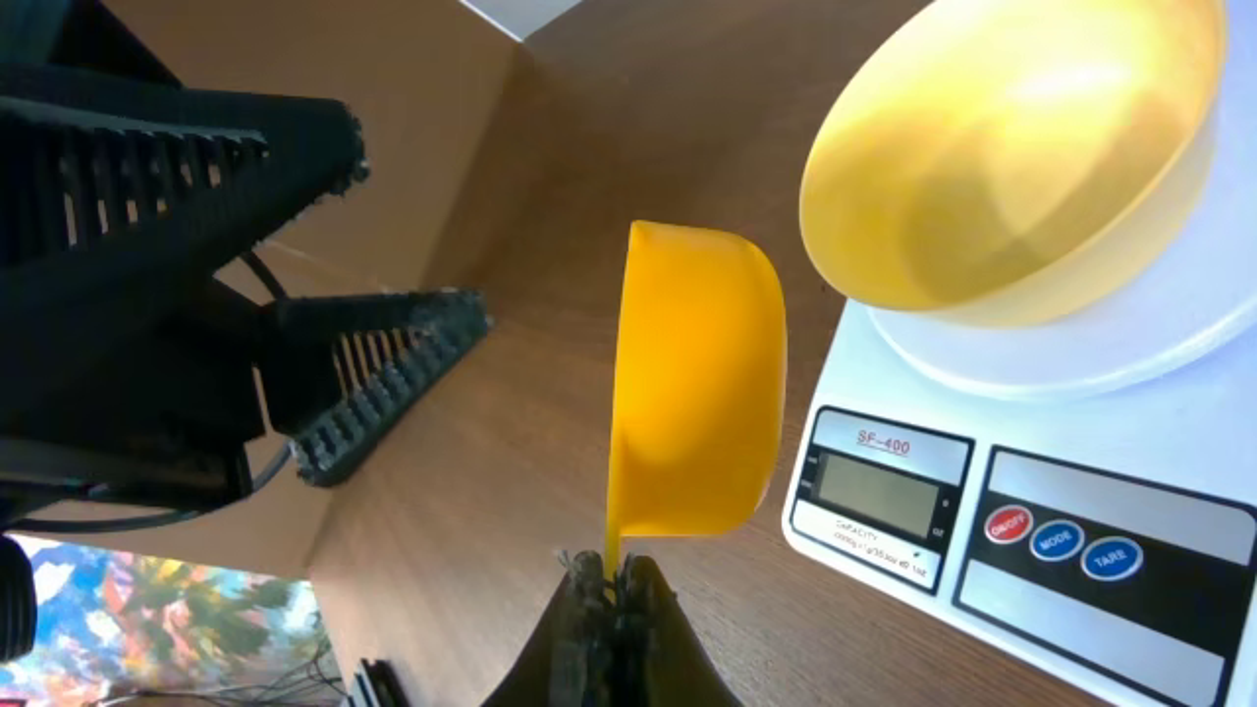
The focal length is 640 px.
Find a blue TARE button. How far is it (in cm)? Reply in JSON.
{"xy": [1110, 556], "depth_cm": 18.1}
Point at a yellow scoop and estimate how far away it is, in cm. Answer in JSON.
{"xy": [700, 352], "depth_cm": 10.2}
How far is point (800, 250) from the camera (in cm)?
34.9
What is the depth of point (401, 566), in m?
0.607
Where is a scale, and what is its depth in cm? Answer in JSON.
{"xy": [1024, 484], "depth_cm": 20.3}
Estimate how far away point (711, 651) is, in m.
0.299
